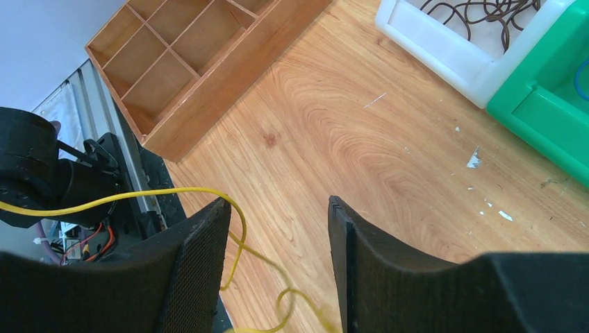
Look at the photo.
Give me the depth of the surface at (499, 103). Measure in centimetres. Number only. 18.6
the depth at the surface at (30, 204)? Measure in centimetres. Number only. 24.9
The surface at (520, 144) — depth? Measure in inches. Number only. 8.1
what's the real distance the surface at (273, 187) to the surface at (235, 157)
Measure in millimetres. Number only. 59
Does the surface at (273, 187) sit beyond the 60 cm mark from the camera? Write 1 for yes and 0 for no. 0
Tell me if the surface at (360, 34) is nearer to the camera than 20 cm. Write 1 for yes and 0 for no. 0
